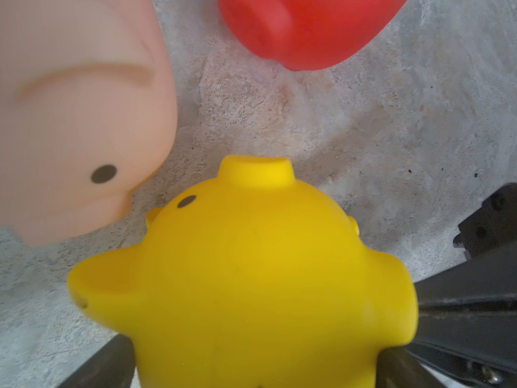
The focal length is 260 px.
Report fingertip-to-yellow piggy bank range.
About 1.2 in.

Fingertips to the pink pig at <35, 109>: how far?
About 3.7 in.

